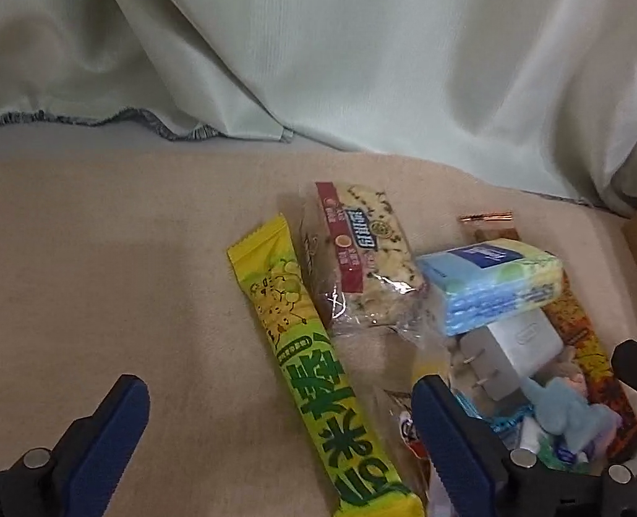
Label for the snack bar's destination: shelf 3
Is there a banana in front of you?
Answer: No, I don't see a banana.
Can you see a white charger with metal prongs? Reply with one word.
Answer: Yes
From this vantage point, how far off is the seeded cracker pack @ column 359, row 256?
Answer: 16.1 cm.
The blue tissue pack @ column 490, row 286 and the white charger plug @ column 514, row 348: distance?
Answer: 3.7 cm.
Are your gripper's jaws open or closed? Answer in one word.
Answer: Open
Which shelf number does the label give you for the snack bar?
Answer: The label says shelf 3.
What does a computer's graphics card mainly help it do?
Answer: Render images and video
